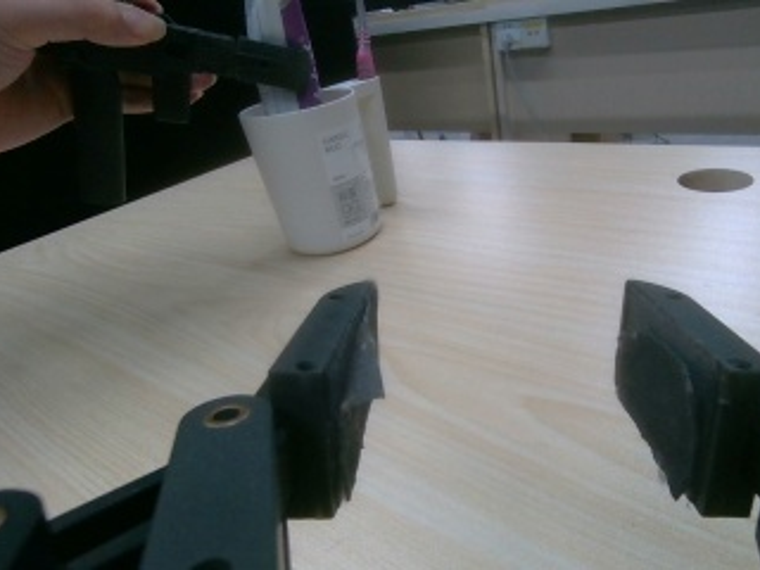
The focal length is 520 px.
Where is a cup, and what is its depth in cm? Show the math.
Position in the image: (307, 143)
Endpoints: (298, 110), (331, 253)
Size in the image = √((331 - 298)² + (253 - 110)²) = 147 px
Actual size ≈ 9.5 cm
Depth = focal length × actual size / size in the image = 520 × 9.5 / 147 = 33.6 cm
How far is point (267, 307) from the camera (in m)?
0.304
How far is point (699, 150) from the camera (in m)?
0.430
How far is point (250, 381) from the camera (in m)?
0.245
